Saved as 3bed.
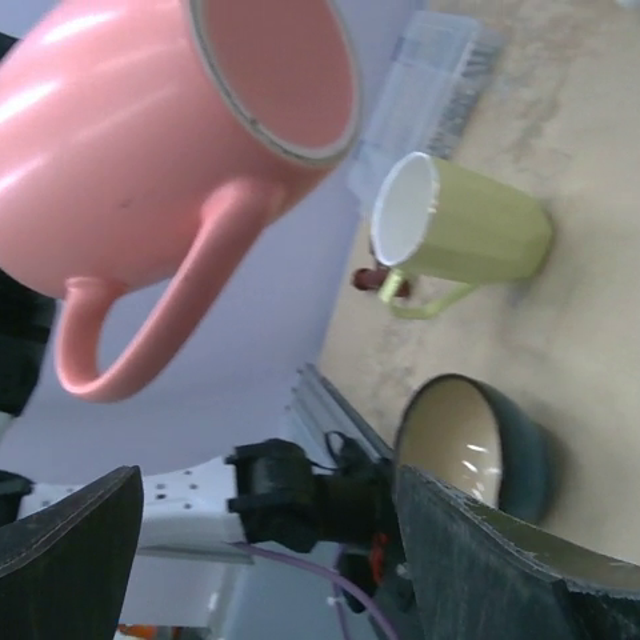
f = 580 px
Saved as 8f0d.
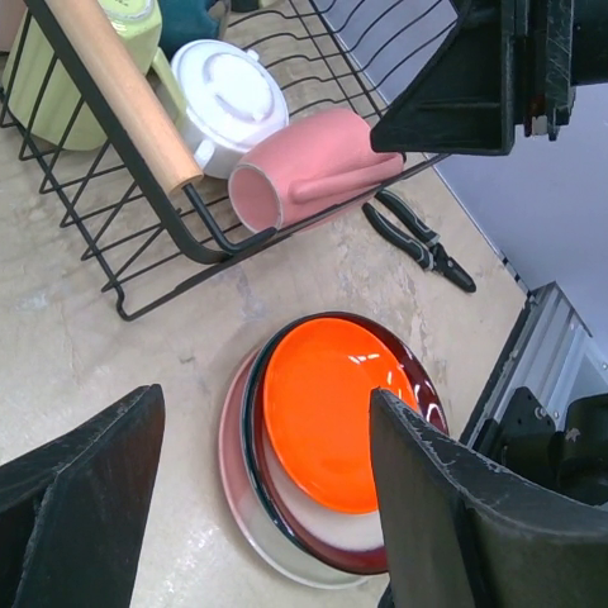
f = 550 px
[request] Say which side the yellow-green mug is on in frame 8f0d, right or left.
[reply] left
